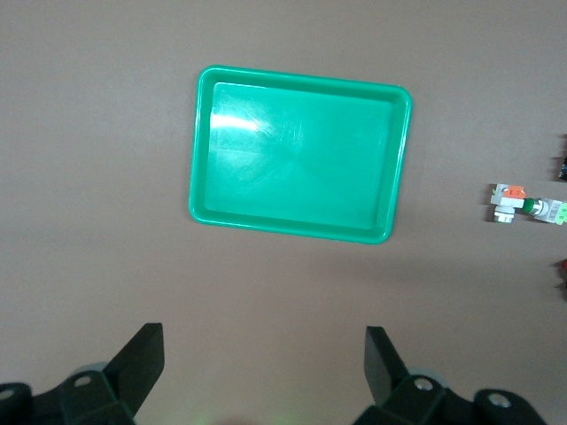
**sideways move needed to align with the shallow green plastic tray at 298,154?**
0.03 meters right, approximately.

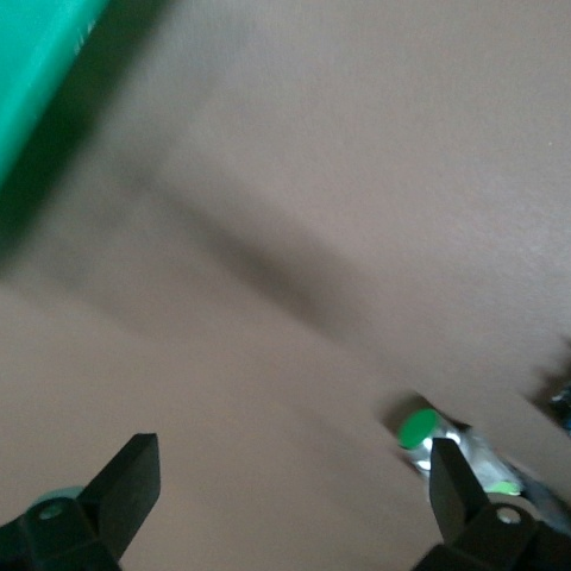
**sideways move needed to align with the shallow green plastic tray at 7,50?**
0.13 meters left, approximately.

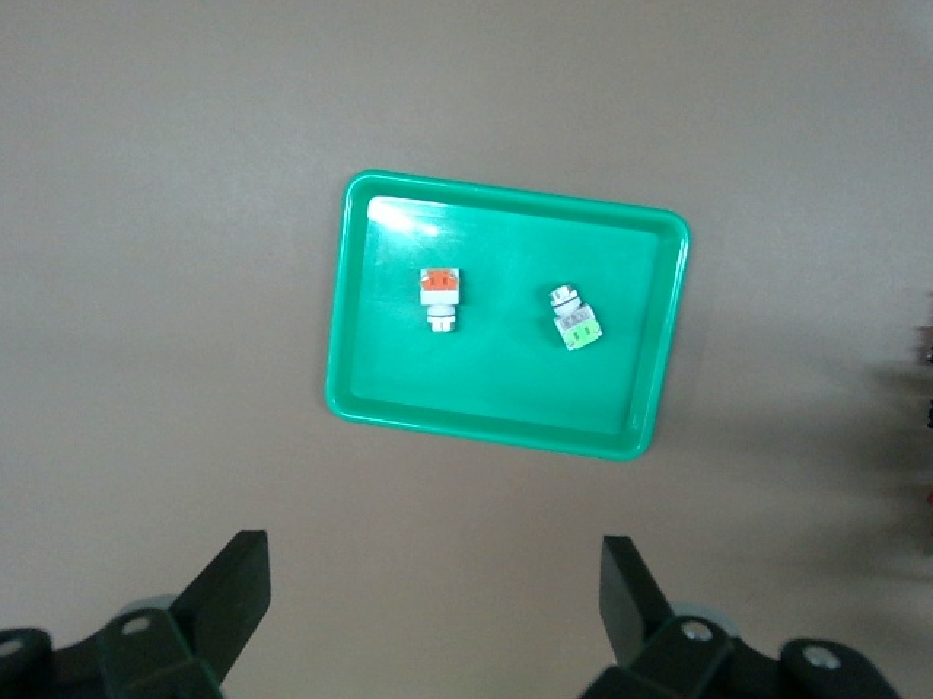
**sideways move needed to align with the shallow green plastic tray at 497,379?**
0.04 meters right, approximately.

